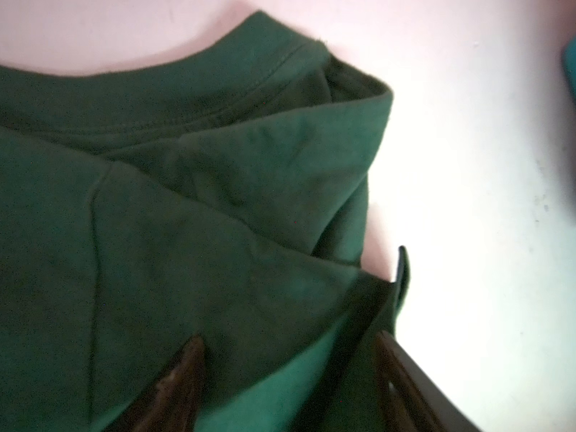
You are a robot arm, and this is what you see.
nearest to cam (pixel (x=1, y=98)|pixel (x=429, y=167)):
Pixel (x=1, y=98).
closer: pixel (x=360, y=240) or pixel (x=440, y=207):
Pixel (x=360, y=240).
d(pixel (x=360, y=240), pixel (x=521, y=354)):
0.173 m.
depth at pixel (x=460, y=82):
0.166 m.
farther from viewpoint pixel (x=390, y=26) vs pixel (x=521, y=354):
Pixel (x=521, y=354).
